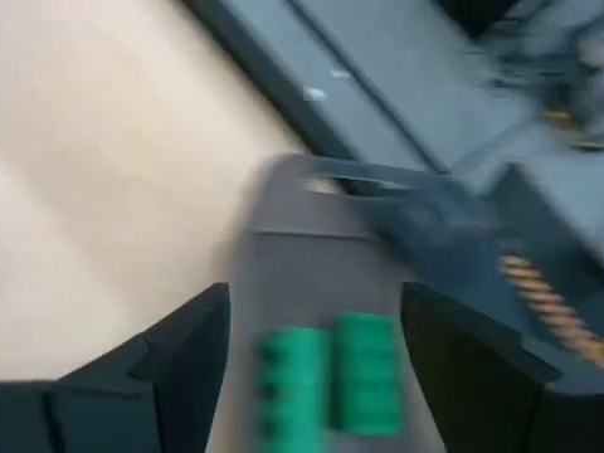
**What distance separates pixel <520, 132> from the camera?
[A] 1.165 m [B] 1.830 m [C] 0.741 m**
[B]

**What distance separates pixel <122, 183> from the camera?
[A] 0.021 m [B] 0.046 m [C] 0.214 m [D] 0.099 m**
[C]

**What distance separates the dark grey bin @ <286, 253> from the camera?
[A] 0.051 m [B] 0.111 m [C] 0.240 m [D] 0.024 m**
[C]

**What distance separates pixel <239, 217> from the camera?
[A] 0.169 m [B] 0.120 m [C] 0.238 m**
[C]

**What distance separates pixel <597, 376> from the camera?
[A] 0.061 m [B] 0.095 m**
[A]

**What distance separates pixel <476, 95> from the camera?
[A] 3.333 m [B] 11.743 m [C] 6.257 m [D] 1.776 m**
[D]

